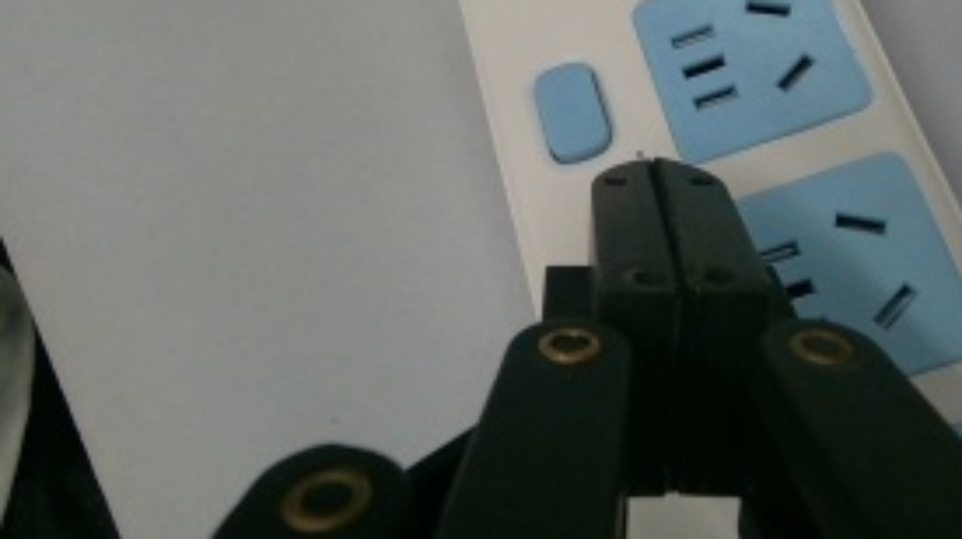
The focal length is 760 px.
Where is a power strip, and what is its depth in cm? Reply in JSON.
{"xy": [673, 43], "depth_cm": 13.8}
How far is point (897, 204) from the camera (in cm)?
12.0
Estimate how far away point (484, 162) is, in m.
0.17
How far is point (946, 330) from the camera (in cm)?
11.2
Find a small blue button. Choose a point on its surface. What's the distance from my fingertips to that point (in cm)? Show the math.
Where the fingertips would meet: pixel (632, 208), depth ≈ 11.2 cm
Small blue button: pixel (564, 89), depth ≈ 13.8 cm
Forward = object depth − fingertip depth = 13.8 − 11.2 = 2.6 cm
Right of the fingertips ≈ -1.0 cm
Down from the fingertips ≈ -2.0 cm
Distance = √(forward² + right² + down²) = √(2.6² + (-1.0)² + (-2.0)²) = 3.4 cm
